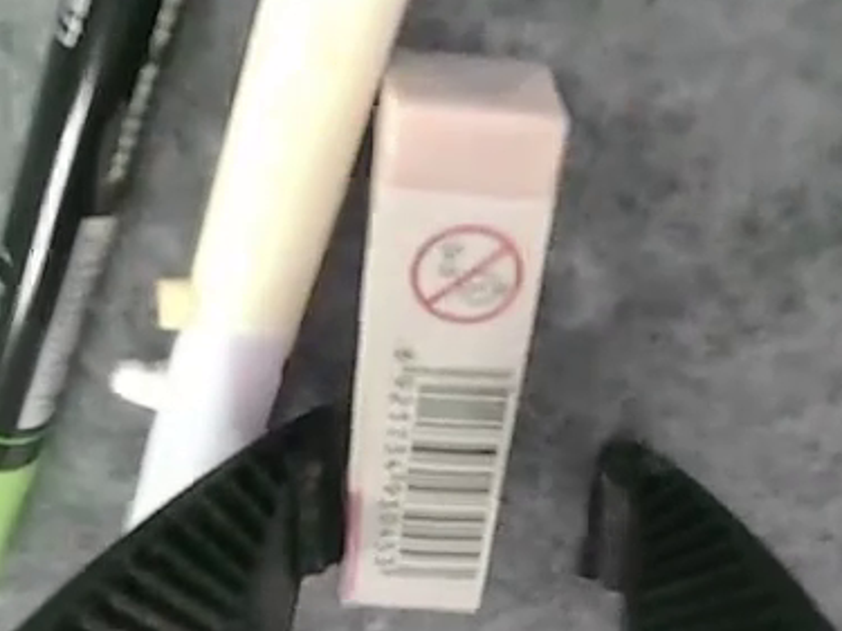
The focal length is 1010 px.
1. Where the green-and-black pen at (86,196) currently is, that's where the eraser at (450,328) should go; what's the move in the camera's left/right, up/down and forward/back directions? Answer in inches.
1.4 in to the left, 0.5 in up and 0.2 in forward.
2. If the robot picked up the eraser, would it need to carry it left or right to reach the white pen at (299,86)?
Left.
3. If someone slid the white pen at (299,86) over to the eraser, would it travel up or down in the frame?
Down.
